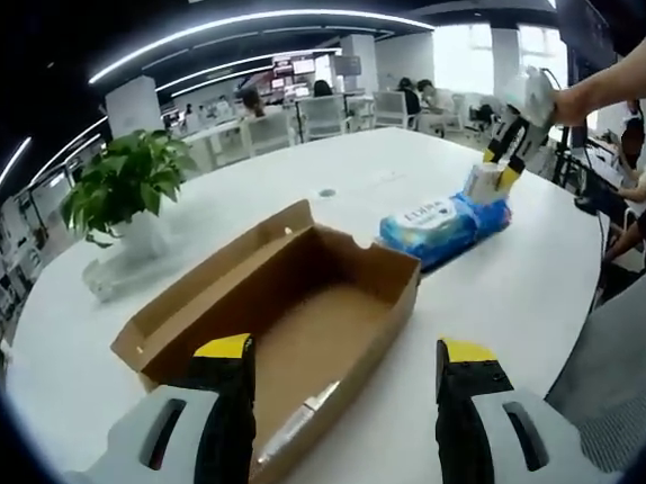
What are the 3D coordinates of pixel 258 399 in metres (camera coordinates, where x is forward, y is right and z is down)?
(0.217, -0.075, 0.174)

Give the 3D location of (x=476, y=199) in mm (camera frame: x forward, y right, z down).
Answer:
(299, 228, -63)

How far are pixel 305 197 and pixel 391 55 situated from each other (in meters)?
6.80

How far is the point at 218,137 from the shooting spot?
401.9 cm

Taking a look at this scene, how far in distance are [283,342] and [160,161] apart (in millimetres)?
481

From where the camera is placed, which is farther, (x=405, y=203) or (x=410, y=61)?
(x=410, y=61)

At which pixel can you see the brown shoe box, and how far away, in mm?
[308,319], 300 mm

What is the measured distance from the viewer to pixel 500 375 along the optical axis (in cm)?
6.2

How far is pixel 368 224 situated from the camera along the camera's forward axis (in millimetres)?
458

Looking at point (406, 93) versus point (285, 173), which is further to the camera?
point (406, 93)

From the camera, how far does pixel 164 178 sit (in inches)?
16.83

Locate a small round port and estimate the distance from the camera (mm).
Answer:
(328, 193), 591 mm

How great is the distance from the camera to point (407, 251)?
1.076ft

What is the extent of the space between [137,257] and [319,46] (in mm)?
6959

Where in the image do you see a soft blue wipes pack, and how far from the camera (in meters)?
(440, 223), 0.318 meters

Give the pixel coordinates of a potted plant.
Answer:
(127, 188)

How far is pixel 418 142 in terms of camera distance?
2.971ft

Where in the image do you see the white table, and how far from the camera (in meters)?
[511,306], 0.249 meters

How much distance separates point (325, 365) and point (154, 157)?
21.27 inches

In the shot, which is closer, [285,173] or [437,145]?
[285,173]

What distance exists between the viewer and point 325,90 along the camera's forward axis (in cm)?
243.0

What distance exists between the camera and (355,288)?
328 mm
